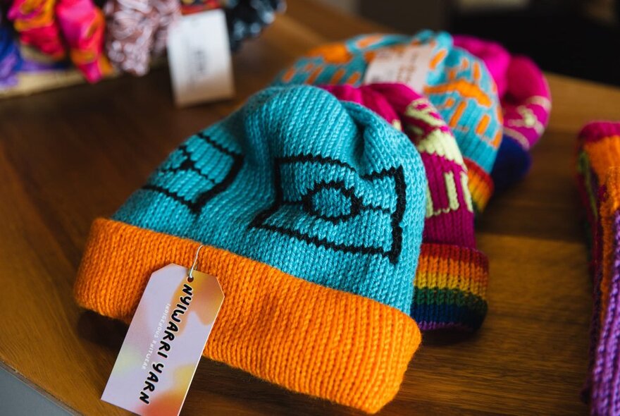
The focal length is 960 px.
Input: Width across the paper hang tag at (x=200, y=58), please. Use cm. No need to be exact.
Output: approximately 6 cm
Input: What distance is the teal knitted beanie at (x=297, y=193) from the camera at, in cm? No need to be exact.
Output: approximately 64 cm
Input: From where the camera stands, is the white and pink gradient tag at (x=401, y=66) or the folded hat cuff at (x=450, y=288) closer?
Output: the folded hat cuff
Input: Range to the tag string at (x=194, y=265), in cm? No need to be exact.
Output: approximately 61 cm
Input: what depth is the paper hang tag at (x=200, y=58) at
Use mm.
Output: approximately 875 mm
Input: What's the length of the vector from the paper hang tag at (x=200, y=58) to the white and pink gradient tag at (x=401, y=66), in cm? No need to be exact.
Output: approximately 19 cm
